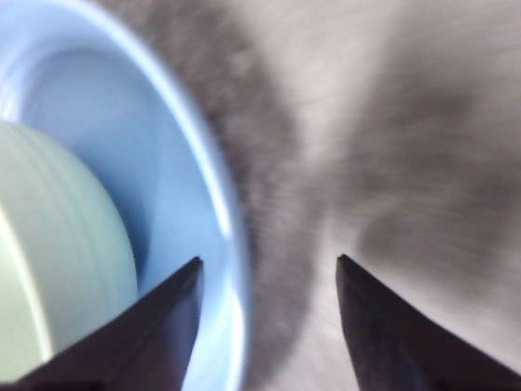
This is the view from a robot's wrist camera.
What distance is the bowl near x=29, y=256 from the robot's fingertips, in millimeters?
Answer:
67
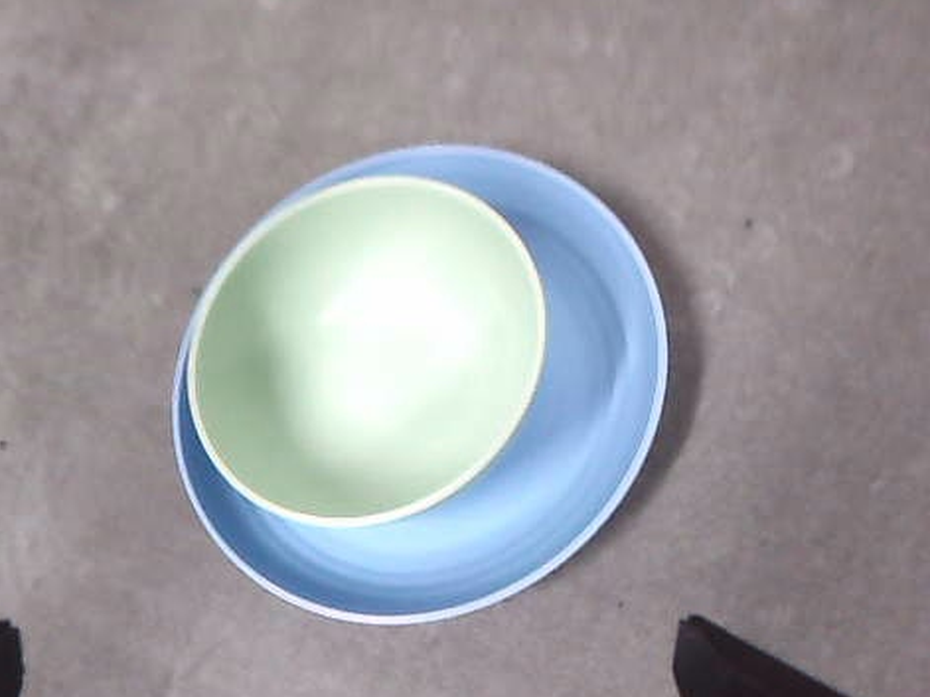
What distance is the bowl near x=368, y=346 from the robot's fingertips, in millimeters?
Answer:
254
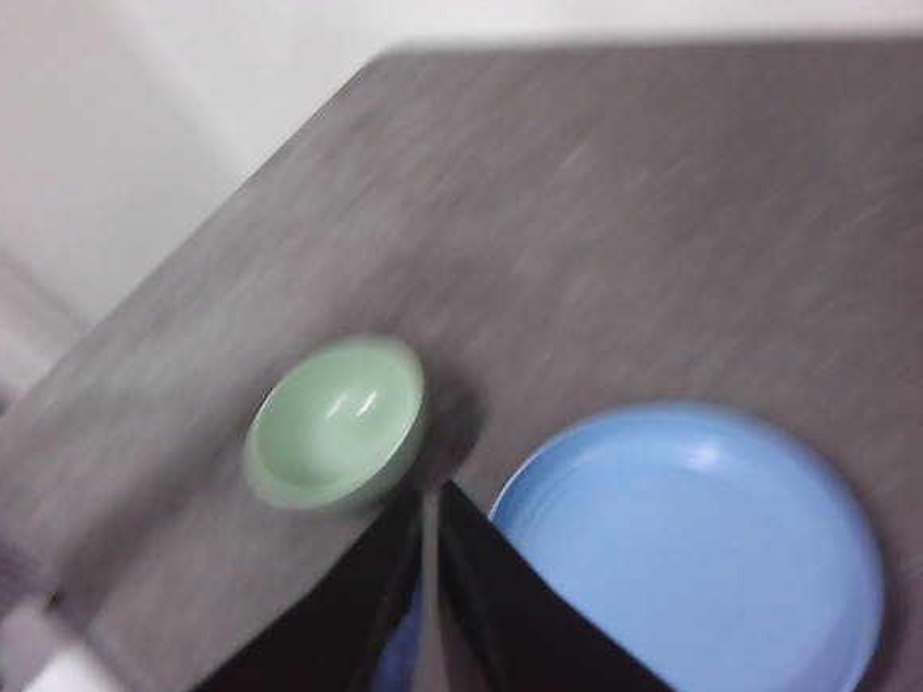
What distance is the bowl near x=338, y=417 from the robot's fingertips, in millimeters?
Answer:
450
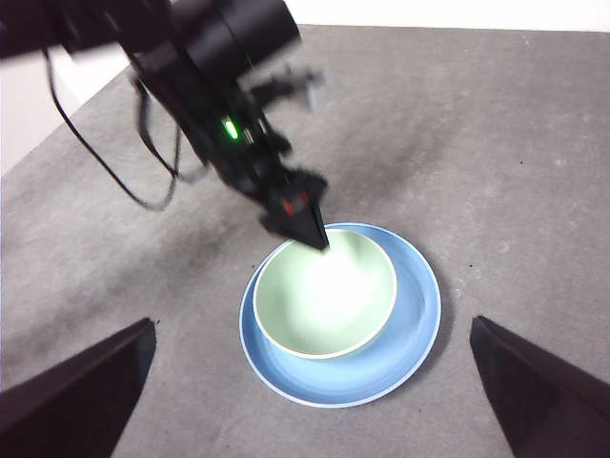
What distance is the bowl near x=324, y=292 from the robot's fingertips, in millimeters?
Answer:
328
